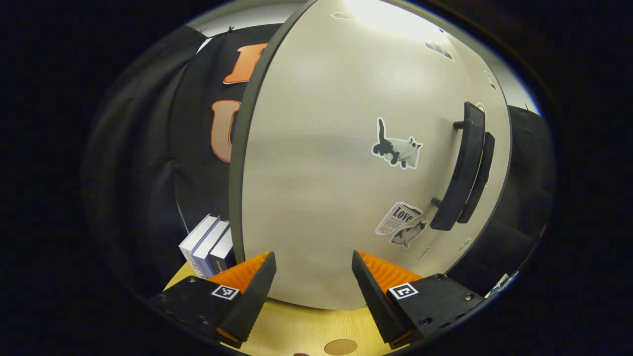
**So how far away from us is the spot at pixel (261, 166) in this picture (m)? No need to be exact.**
0.17 m

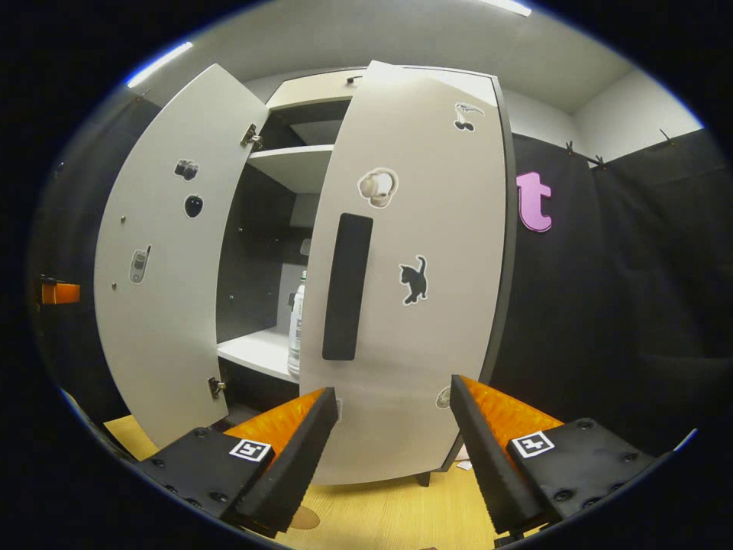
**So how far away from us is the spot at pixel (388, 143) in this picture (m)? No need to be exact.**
0.36 m

